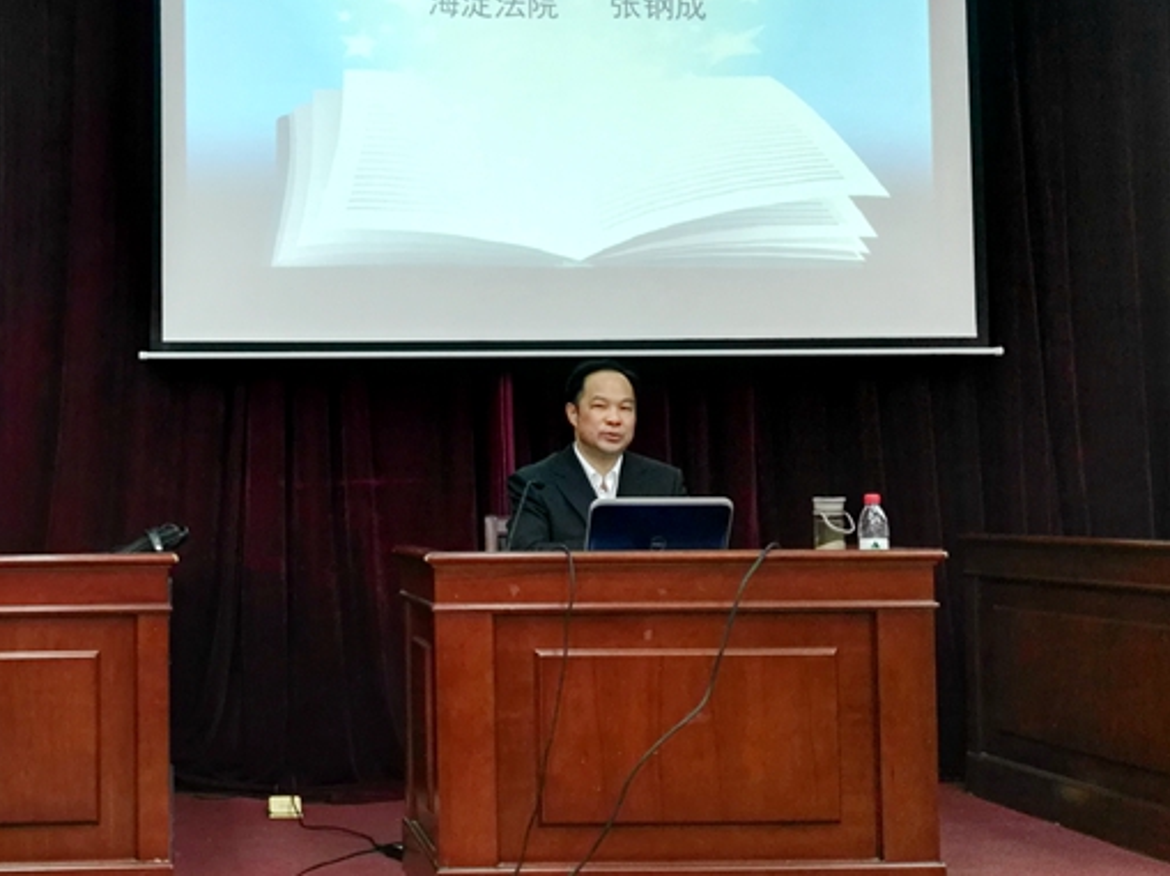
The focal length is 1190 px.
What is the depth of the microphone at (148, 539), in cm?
285.0
